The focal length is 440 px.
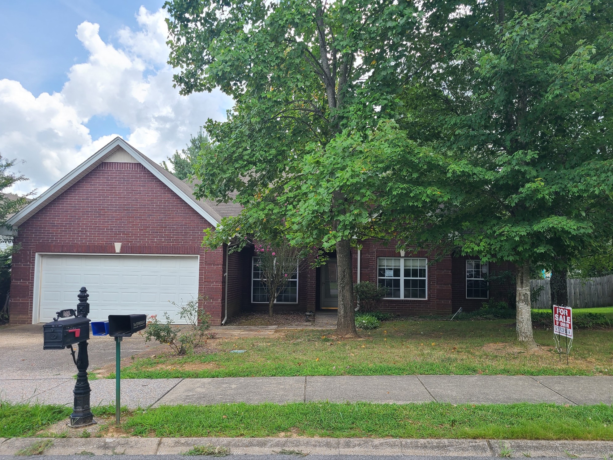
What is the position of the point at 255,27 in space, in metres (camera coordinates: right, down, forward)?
(-1.23, -4.85, 10.54)

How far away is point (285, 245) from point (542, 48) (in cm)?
913

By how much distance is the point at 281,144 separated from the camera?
1051 centimetres

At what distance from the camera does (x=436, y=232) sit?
969cm

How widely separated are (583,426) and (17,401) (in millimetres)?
7065

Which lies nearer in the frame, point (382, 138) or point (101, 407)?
point (101, 407)

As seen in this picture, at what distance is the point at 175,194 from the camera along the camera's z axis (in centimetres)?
1380

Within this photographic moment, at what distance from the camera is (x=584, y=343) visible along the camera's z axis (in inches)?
398

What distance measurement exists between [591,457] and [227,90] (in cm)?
1059

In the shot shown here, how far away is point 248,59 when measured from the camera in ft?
32.0

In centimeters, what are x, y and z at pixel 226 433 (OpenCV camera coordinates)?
(-87, 222, 481)

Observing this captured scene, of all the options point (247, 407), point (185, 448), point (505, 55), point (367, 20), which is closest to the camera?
point (185, 448)

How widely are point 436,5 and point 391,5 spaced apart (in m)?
1.20

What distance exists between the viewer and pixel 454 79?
10.7 m

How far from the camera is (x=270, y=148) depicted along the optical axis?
10351 millimetres

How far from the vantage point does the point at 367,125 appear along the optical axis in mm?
9556

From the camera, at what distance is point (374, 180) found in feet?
27.1

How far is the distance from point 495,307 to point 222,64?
1283 centimetres

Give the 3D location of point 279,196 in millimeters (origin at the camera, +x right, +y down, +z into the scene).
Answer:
(-670, -818, 10804)

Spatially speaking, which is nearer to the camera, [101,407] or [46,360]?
[101,407]

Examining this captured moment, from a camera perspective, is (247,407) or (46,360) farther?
(46,360)

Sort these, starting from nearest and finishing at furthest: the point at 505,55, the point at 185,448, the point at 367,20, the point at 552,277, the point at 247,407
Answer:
the point at 185,448 → the point at 247,407 → the point at 505,55 → the point at 367,20 → the point at 552,277

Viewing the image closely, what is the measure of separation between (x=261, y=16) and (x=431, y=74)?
4.75m
